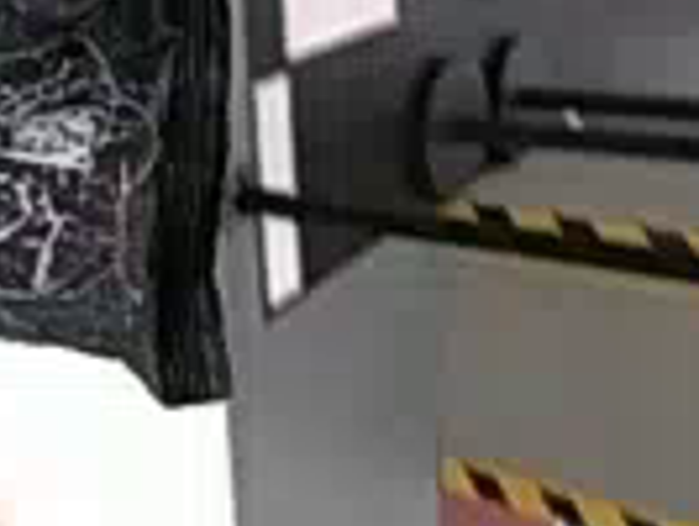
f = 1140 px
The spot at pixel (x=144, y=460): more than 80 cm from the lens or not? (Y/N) N.
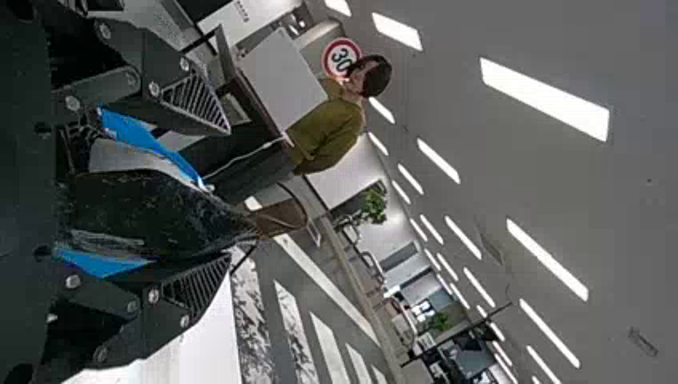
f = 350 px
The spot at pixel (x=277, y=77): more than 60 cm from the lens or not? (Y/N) Y.
